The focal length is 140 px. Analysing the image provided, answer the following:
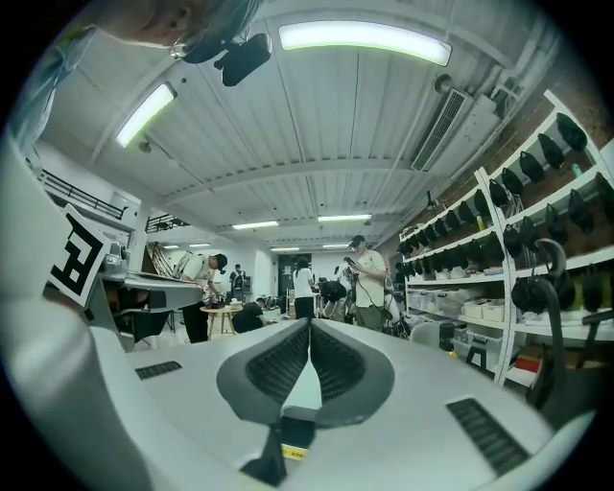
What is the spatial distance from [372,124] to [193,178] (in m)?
3.221

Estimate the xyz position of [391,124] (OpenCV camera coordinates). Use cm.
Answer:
(107.7, -161.6, 140.2)

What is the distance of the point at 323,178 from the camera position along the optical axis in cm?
258.4

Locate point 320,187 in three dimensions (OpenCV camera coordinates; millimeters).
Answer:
(236, -1238, 2854)

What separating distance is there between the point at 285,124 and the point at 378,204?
288.5 cm

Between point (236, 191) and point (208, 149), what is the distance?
1155 mm

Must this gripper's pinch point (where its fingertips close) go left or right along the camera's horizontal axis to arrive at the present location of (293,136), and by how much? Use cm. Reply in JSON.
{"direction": "left", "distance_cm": 21.8}

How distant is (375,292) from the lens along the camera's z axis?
62.65 inches

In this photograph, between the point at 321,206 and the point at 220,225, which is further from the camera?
the point at 220,225

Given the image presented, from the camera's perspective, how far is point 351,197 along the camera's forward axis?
315.1cm

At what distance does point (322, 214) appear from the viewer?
4022mm

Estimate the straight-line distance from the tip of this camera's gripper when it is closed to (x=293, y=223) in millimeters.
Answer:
4257

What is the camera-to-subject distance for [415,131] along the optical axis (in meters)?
1.416

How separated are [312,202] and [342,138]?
1795 millimetres

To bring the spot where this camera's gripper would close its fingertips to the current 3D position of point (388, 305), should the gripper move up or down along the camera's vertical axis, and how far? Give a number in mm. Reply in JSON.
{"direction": "down", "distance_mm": 683}

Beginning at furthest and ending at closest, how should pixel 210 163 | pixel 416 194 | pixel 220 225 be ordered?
pixel 220 225 > pixel 416 194 > pixel 210 163

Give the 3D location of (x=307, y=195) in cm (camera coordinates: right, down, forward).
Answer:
(-4.4, -116.7, 311.7)

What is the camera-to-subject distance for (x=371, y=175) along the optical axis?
2415mm

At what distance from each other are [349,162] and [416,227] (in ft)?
5.429

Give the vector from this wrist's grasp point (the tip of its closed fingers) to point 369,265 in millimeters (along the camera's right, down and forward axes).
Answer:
(722, 156, 1535)

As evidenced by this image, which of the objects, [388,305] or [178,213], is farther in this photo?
[178,213]

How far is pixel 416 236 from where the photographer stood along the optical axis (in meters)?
2.129

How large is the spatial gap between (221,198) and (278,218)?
1.702 metres

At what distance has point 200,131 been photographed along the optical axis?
1.388 metres

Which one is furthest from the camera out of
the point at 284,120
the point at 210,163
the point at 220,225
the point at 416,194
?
the point at 220,225

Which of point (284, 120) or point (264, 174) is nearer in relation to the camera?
point (284, 120)

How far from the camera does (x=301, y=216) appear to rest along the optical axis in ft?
13.502
